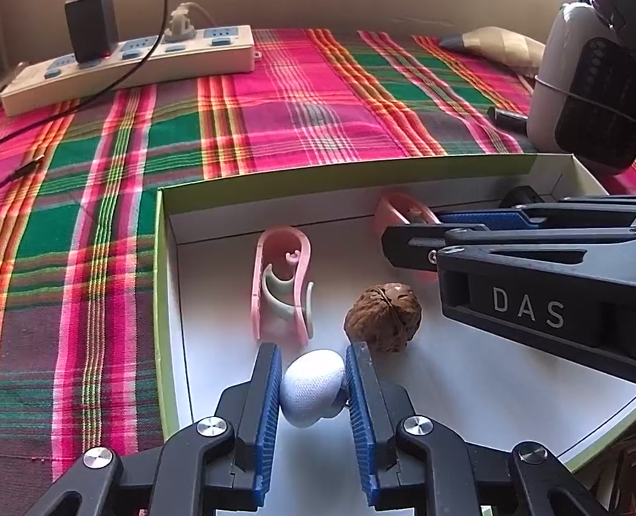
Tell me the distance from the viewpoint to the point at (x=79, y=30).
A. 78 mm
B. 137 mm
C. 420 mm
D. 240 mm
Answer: D.
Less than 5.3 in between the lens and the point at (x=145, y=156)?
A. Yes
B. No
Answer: B.
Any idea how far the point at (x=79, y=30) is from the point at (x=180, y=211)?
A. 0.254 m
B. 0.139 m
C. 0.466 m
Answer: A.
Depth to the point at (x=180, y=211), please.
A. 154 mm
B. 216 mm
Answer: A.
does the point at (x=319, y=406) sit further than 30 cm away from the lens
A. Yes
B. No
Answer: B.
